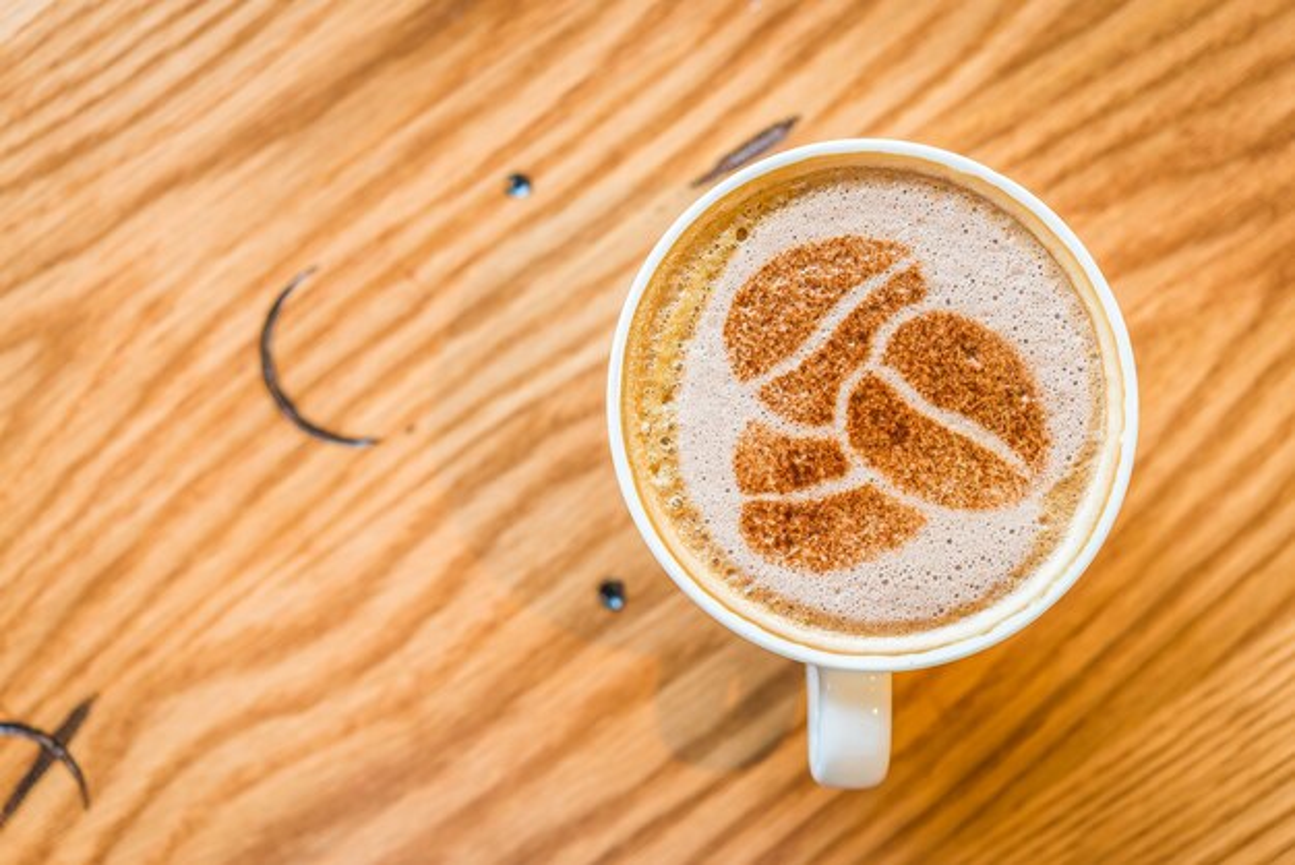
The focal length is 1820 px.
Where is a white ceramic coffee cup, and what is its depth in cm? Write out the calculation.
Pixel: (869, 673)
Edges: (838, 785), (962, 158)
Apparent size = √((962 − 838)² + (785 − 158)²) = 639 px
Actual size ≈ 11.6 cm
Depth = focal length × actual size ÷ apparent size = 1820 × 11.6 ÷ 639 = 33.0 cm
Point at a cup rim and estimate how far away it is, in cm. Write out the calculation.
Pixel: (1033, 603)
Edges: (822, 143), (934, 665)
Apparent size = √((934 − 822)² + (665 − 143)²) = 534 px
Actual size ≈ 9.5 cm
Depth = focal length × actual size ÷ apparent size = 1820 × 9.5 ÷ 534 = 32.4 cm
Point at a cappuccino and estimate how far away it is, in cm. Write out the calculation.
Pixel: (861, 402)
Edges: (634, 323), (1093, 481)
Apparent size = √((1093 − 634)² + (481 − 323)²) = 485 px
Actual size ≈ 8.8 cm
Depth = focal length × actual size ÷ apparent size = 1820 × 8.8 ÷ 485 = 33.0 cm
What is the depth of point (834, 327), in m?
0.330
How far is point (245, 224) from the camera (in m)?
0.372
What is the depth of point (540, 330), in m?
0.368
